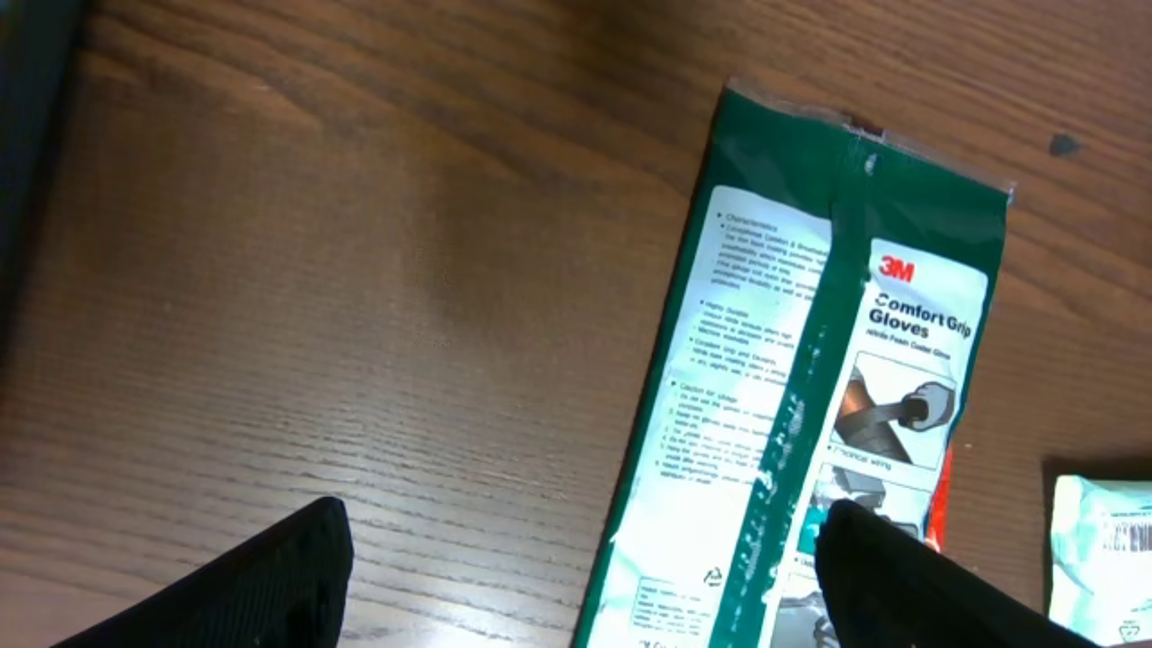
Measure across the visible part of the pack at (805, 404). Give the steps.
Actual size ≈ 13.1 cm
Endpoints: (650, 363), (947, 443)
Apparent size = √((947 − 650)² + (443 − 363)²) = 308 px
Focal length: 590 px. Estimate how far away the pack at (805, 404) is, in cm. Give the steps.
Distance = focal length × actual size / apparent size = 590 × 13.1 / 308 = 25.1 cm
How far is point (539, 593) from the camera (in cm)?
23.5
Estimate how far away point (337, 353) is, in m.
0.22
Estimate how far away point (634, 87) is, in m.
0.23
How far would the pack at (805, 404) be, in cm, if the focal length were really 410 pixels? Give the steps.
Distance = focal length × actual size / apparent size = 410 × 13.1 / 308 = 17.4 cm
